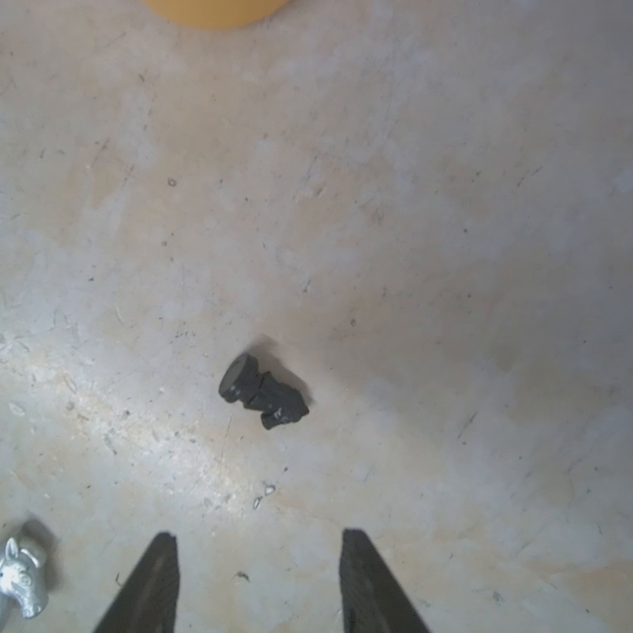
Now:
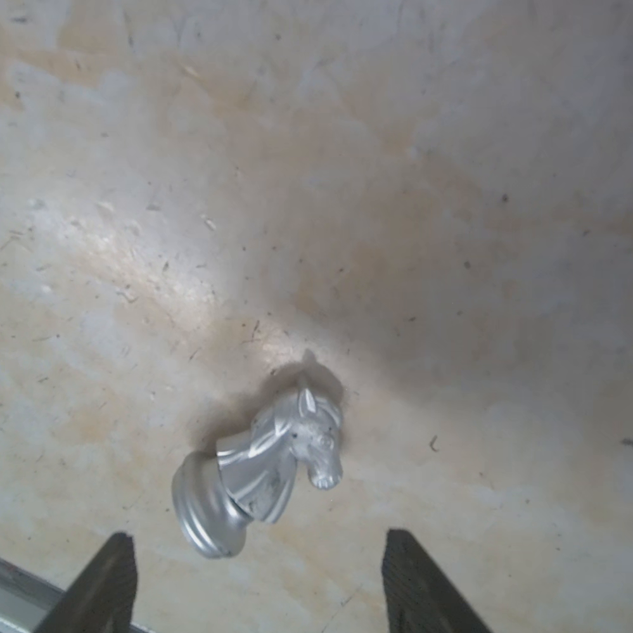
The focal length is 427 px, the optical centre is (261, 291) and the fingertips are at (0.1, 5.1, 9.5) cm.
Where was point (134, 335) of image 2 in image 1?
out of view
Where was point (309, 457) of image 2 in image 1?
[13, 592]
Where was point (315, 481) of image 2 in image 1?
[21, 612]
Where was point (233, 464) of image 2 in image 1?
out of view
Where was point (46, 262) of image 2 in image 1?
out of view
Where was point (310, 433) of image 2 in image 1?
[13, 573]
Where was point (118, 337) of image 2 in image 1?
out of view
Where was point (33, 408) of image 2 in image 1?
out of view
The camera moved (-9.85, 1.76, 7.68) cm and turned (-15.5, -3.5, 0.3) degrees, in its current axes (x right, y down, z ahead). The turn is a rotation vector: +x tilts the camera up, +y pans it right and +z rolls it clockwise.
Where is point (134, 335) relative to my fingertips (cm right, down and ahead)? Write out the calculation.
In image 1: out of view, so can't triangulate
Depth: about 12.5 cm
Right of the camera = (x - centre x) * depth / focal length = (134 - 261) * 12.5 / 427 = -3.7 cm
Down from the camera = (y - centre y) * depth / focal length = (335 - 291) * 12.5 / 427 = 1.3 cm
Offset = (right, down, depth) - fingertips = (-3.7, 1.3, 12.5) - (0.1, 5.1, 9.5) = (-3.8, -3.8, 3.0) cm
Between the fingers? no
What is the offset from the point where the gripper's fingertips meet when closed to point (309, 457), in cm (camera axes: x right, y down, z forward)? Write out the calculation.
In image 1: (13, 592)
Lens distortion: small
Without the rotation = (13, 592) rotated by (15.5, 3.5, -0.3) degrees = (77, 439)
Parallax in x = 77 - 309 = -232 px
Pixels from centre = 77 - 261 = -184 px
Depth = (focal length * move right - pixels from centre * move ahead) / parallax = (427 * (-9.85) - (-184) * 7.68) / (-232) = (-4205.95 - (-1413.12)) / (-232) = -2792.83 / (-232) = 12.0 cm
Right of the camera: about 1.4 cm
Down from the camera: about 4.4 cm
Offset = (right, down, depth) - fingertips = (1.4, 4.4, 12.0) - (0.1, 5.1, 9.5) = (1.3, -0.7, 2.5) cm
Between the fingers? no
